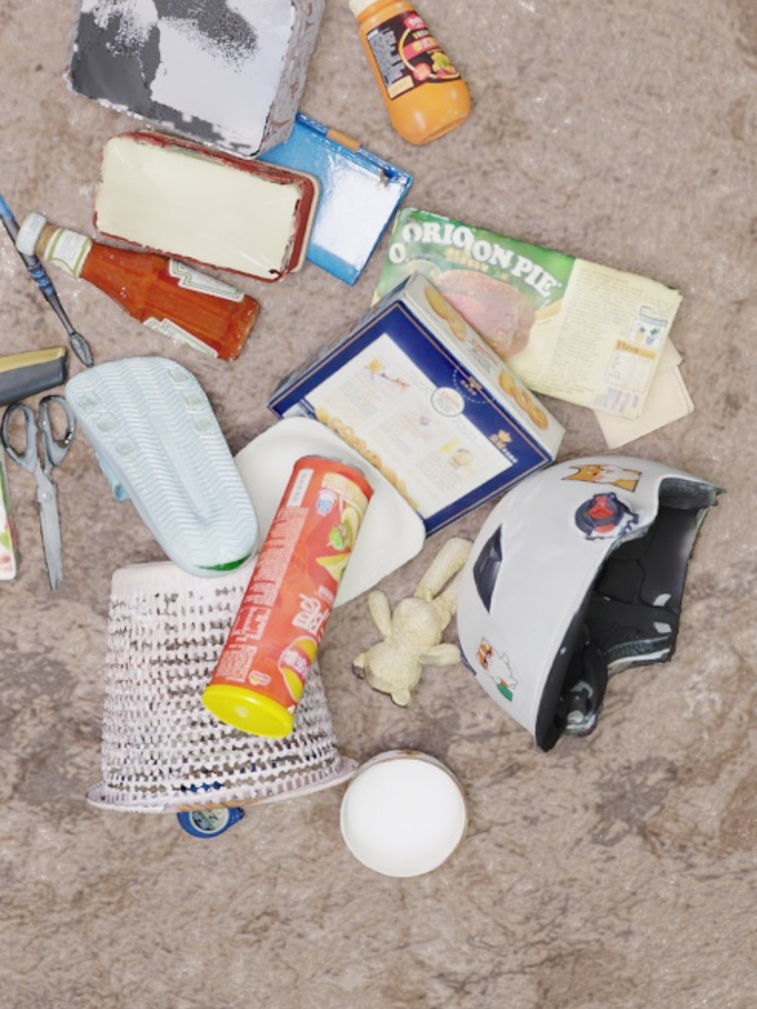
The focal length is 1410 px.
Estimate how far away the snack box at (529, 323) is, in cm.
116.8
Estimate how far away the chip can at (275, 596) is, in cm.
108.4
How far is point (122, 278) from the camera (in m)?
1.145
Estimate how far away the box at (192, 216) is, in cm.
113.1
